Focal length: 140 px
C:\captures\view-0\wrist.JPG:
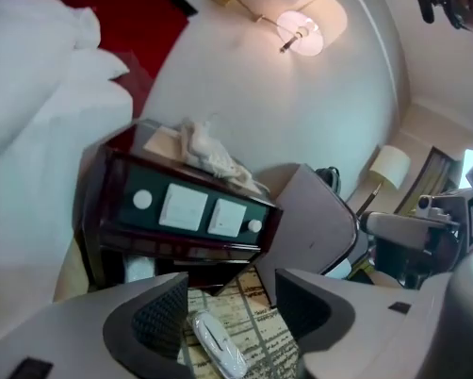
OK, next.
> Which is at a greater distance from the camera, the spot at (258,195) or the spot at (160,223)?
spot at (258,195)
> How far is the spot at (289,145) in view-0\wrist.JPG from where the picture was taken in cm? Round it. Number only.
89
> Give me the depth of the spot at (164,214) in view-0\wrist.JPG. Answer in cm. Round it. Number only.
27
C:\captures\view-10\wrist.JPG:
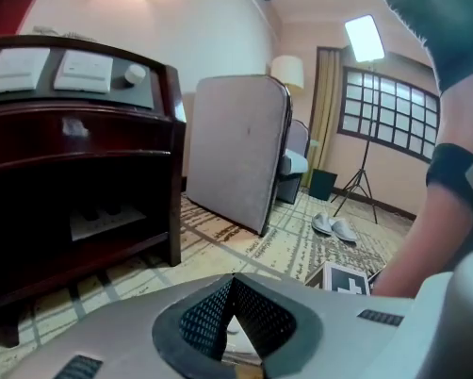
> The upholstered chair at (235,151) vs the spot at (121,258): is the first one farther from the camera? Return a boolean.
True
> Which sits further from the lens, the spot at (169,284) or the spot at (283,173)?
spot at (283,173)
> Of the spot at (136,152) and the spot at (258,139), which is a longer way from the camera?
spot at (258,139)
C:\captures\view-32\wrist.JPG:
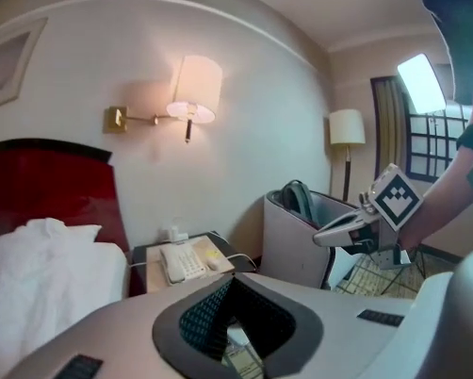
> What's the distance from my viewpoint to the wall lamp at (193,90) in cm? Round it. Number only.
54
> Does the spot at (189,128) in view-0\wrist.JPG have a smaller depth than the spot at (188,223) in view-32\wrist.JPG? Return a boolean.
True
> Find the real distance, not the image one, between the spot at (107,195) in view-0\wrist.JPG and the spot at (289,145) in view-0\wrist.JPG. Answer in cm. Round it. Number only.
94
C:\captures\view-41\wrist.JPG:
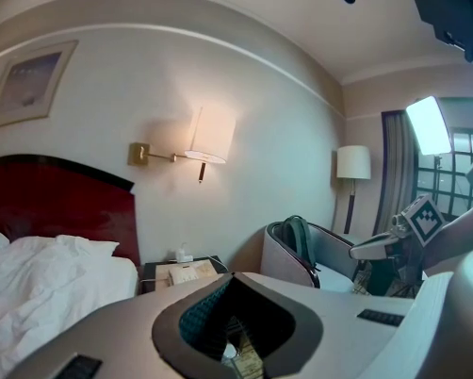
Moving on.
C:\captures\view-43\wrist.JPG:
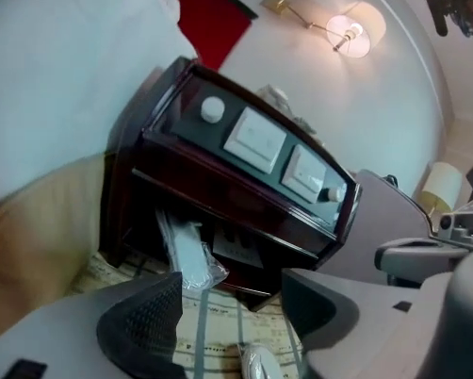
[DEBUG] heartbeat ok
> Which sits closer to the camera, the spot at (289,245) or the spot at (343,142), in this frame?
spot at (289,245)
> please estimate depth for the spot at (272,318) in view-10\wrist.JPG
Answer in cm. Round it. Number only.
6
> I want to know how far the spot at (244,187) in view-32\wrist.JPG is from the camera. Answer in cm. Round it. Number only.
104
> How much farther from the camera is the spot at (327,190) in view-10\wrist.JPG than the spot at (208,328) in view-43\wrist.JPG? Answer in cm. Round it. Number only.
115
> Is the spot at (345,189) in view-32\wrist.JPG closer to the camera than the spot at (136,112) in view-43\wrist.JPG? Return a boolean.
False
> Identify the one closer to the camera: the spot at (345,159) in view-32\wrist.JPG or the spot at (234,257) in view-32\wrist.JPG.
spot at (234,257) in view-32\wrist.JPG
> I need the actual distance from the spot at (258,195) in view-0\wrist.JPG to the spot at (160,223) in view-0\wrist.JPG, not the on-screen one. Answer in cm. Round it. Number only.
29
